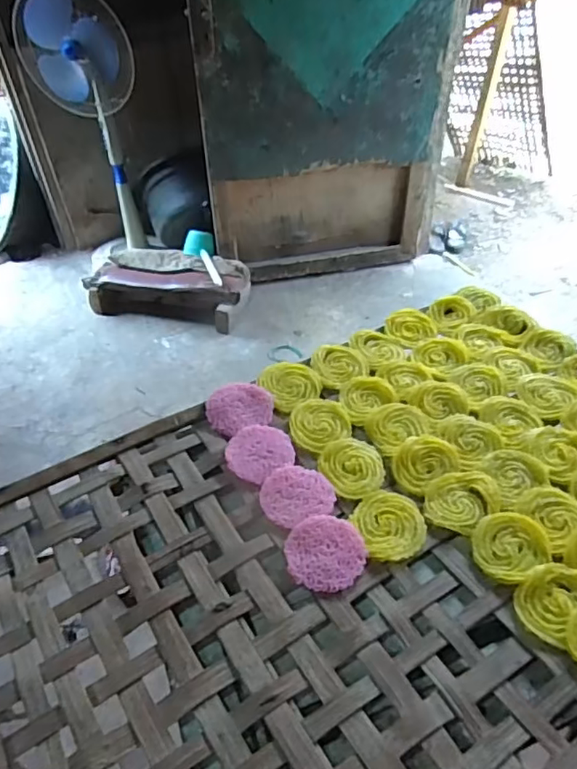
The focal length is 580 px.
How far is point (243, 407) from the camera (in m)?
0.71
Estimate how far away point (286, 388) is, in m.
0.74
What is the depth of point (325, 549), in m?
0.57
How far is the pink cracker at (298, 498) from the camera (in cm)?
63.0
